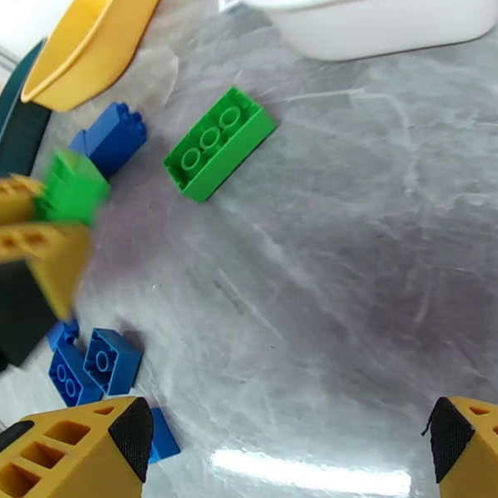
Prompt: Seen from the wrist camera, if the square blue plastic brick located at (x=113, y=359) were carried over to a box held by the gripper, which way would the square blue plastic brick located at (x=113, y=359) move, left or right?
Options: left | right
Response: right

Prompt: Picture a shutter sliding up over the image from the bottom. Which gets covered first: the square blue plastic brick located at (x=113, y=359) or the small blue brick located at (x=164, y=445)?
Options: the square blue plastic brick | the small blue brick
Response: the small blue brick

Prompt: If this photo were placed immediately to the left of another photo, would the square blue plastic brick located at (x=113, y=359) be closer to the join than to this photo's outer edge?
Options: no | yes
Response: no

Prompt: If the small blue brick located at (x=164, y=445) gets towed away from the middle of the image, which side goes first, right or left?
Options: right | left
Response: left

